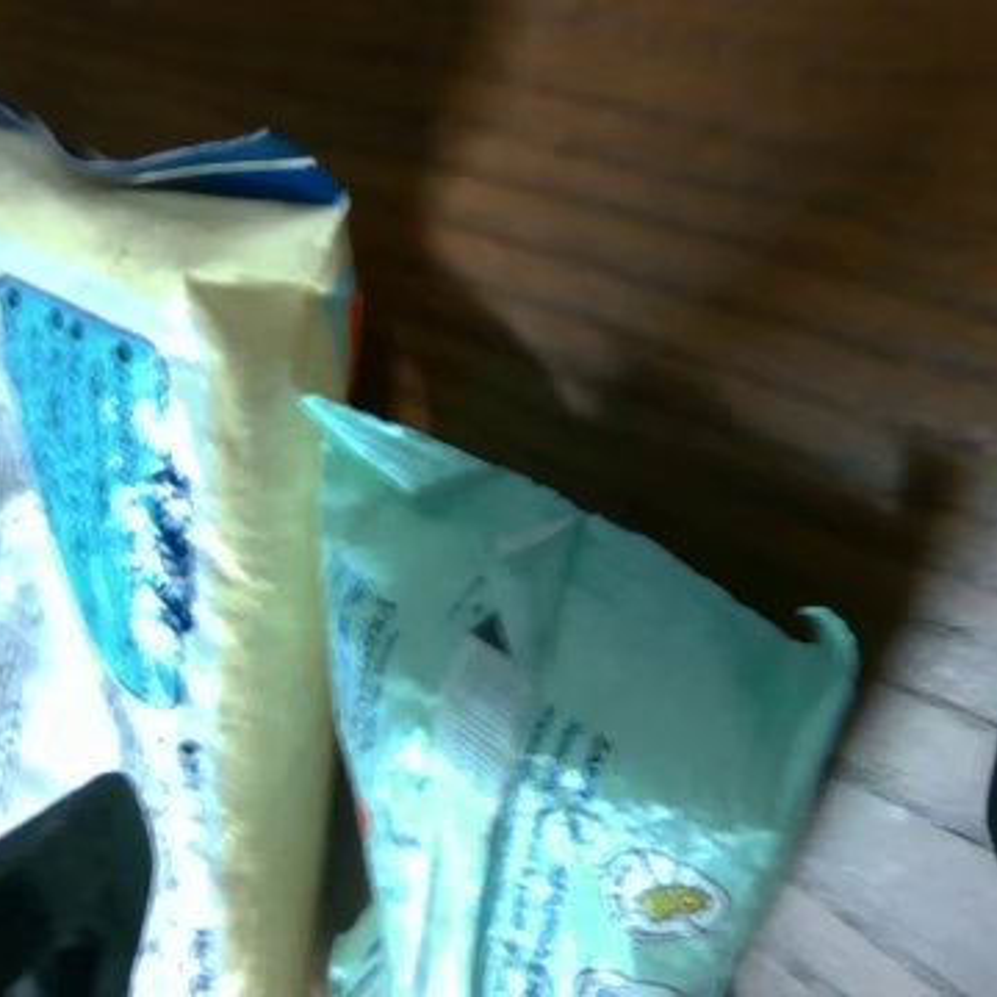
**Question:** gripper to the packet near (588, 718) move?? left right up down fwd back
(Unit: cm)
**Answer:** Right 0.5 cm, up 1.1 cm, forward 0.4 cm.

